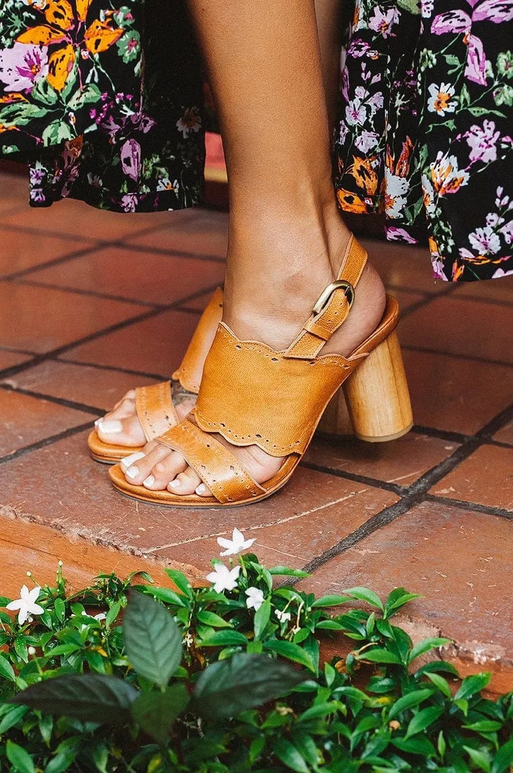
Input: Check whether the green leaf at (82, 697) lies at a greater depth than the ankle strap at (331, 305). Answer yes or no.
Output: No
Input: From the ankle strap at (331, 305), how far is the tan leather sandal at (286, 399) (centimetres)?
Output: 6.9 centimetres
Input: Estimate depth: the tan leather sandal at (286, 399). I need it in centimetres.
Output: 94.7 centimetres
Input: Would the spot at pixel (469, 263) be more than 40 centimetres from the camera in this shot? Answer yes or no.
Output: Yes
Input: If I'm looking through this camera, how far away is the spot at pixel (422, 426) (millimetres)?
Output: 1087 millimetres
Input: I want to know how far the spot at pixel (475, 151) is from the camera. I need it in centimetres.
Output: 85.6 centimetres
